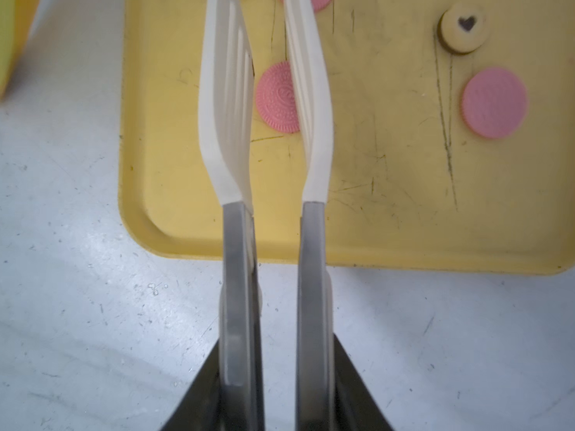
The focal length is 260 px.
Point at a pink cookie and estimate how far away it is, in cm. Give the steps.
Position in the image: (495, 97)
Edge pixels: (465, 88), (523, 117)
Span in pixels = sqrt((523 - 465)**2 + (117 - 88)**2) = 65 px
Physical span ~ 4.4 cm
Depth = focal length * physical span / span in pixels = 260 * 4.4 / 65 = 17.6 cm
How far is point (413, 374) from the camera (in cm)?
18.1
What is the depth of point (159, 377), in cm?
17.5
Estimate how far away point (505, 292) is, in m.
0.18
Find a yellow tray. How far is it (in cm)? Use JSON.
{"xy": [470, 204], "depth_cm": 17.8}
